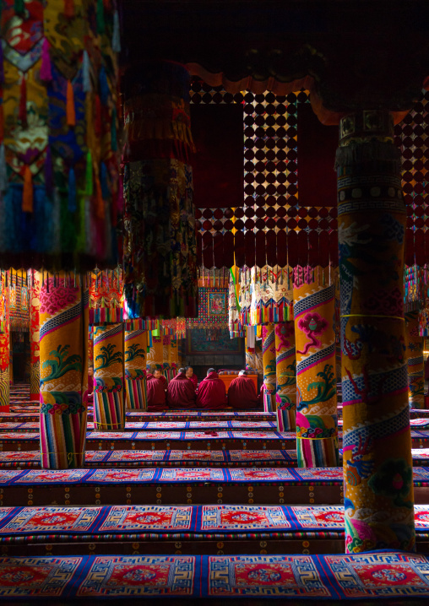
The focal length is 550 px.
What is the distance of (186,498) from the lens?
4965 millimetres

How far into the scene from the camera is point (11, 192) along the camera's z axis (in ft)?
3.65

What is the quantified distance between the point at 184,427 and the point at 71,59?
804 centimetres

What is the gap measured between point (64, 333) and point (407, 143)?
12.9 ft

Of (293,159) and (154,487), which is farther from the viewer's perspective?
(154,487)

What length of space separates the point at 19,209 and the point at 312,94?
7.34 feet

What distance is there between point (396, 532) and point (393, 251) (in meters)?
1.44

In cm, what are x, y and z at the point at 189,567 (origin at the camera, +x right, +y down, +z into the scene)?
(-13, 134, 280)

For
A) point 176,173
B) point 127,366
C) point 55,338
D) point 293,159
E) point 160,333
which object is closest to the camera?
point 176,173

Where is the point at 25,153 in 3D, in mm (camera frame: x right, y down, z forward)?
(-384, -305, 1129)

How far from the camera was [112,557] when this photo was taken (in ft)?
9.86

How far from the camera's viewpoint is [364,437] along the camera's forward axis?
2850 mm

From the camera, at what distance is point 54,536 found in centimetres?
372

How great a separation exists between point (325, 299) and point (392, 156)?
296 centimetres

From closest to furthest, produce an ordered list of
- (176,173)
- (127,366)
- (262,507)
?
(176,173) < (262,507) < (127,366)

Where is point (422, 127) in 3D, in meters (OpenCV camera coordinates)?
(1.23, -1.04, 3.28)

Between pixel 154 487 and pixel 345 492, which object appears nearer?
pixel 345 492

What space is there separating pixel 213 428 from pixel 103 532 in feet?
17.2

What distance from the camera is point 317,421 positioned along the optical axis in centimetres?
565

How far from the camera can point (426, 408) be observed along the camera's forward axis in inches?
490

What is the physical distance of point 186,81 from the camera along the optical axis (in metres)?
2.77

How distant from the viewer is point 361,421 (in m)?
2.86

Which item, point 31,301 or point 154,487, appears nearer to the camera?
point 154,487
